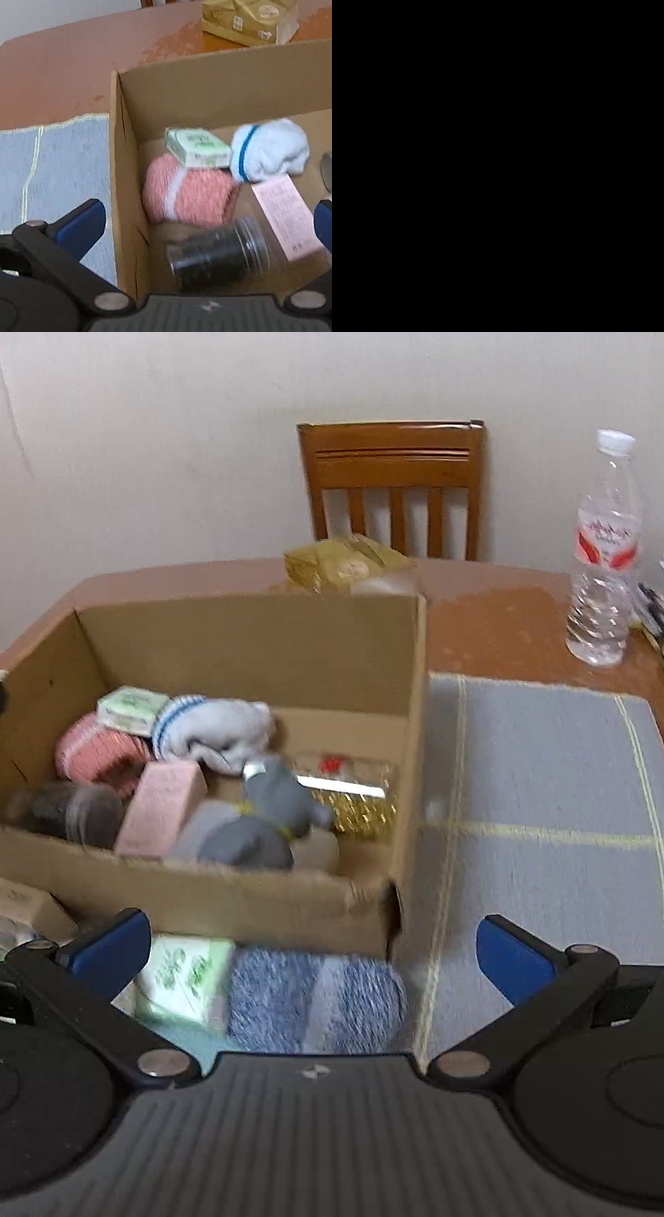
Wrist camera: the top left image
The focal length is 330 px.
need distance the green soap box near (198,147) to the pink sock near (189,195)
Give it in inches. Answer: 1.7
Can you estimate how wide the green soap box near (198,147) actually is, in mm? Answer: 64
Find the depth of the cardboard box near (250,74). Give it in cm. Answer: 32.4
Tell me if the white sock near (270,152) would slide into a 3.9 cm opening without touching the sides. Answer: No.
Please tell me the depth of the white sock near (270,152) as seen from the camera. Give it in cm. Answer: 29.7
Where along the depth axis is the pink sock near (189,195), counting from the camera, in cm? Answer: 28.2
